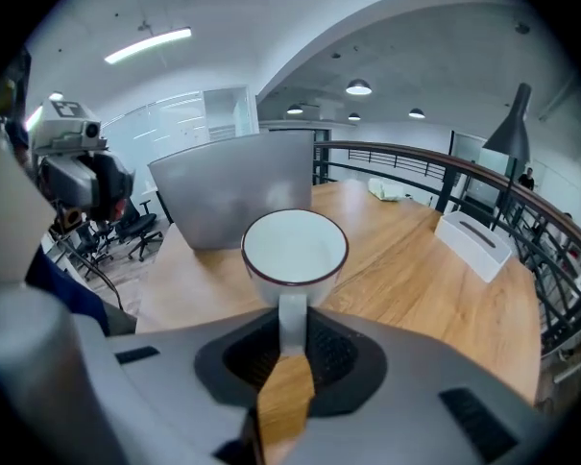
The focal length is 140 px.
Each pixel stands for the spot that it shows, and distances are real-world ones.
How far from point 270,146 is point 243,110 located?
3.842 meters

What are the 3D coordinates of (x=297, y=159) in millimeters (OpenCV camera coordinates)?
(11, -128, 240)

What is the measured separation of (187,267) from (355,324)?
36.7cm

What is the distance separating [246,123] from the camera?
111.58 inches

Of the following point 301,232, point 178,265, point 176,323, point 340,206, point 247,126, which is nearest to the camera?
point 301,232

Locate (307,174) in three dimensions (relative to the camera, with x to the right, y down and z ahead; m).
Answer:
(0.032, -0.110, 0.262)

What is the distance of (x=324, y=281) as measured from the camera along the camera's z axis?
0.305ft

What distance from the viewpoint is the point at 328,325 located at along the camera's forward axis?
2.86 inches

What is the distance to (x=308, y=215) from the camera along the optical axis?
0.421ft

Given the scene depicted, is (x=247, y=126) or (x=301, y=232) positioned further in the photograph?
(x=247, y=126)

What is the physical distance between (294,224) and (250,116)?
3.566 meters

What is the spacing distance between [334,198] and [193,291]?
1.842ft

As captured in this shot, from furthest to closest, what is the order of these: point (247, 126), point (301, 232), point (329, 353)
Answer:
point (247, 126) → point (301, 232) → point (329, 353)

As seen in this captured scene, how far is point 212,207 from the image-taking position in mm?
276

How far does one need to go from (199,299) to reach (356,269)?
308mm

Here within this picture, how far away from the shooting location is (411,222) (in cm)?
38.7

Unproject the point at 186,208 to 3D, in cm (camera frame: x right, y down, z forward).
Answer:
(-22.3, -5.1, 27.2)

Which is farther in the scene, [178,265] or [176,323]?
[178,265]

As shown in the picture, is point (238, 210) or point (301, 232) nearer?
point (301, 232)

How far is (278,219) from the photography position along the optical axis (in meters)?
0.131

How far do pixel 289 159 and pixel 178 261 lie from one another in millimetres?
364

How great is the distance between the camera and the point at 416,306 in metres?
0.176

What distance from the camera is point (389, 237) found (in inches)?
13.16
